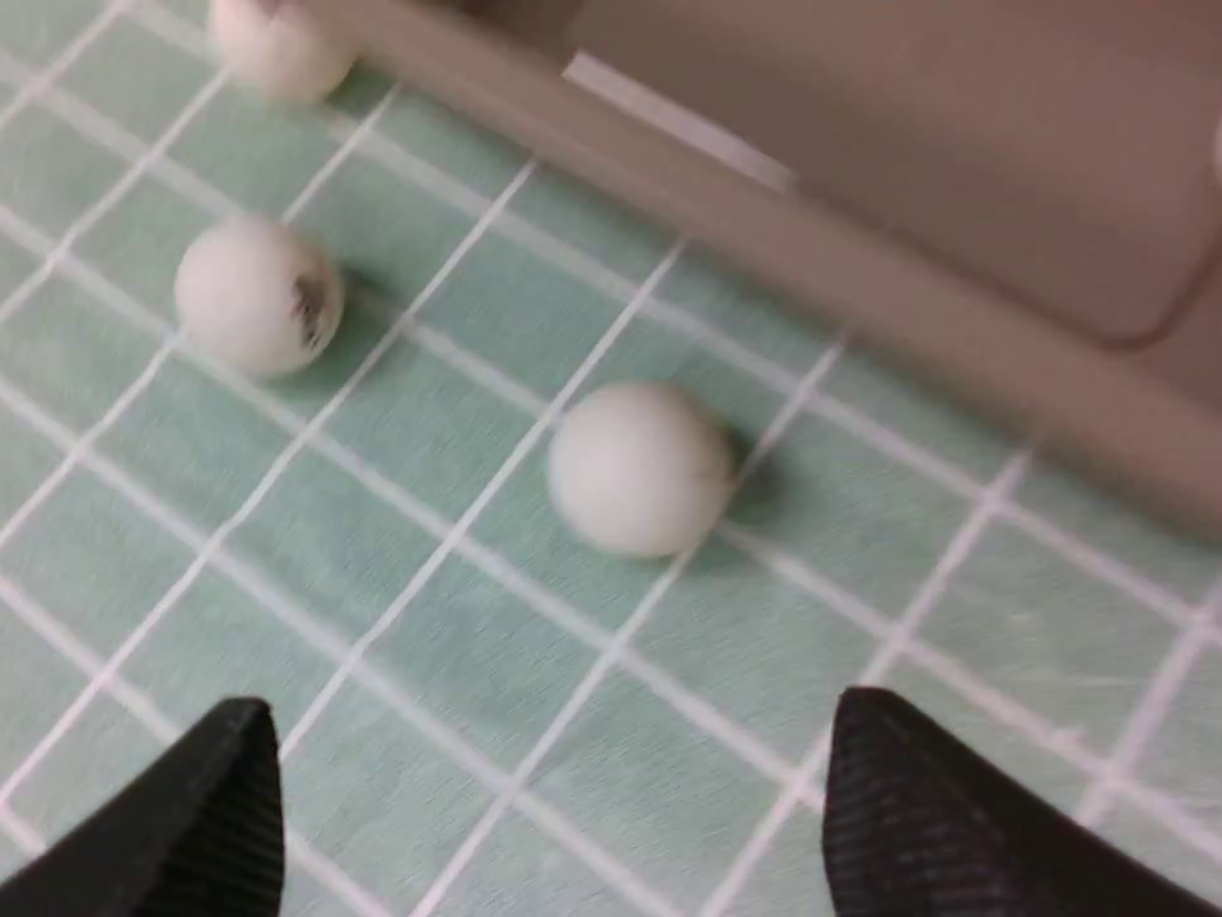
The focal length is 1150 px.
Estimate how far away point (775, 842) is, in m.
0.243
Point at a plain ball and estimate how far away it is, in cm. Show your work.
Location: (642, 460)
Opposite edges: (547, 471), (735, 471)
Span in the image = 735 - 547 = 188 px
Actual span ~ 4.2 cm
Depth = focal length * actual span / span in the image = 1150 * 4.2 / 188 = 25.7 cm
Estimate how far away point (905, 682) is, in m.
0.250
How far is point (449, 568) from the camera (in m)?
0.276
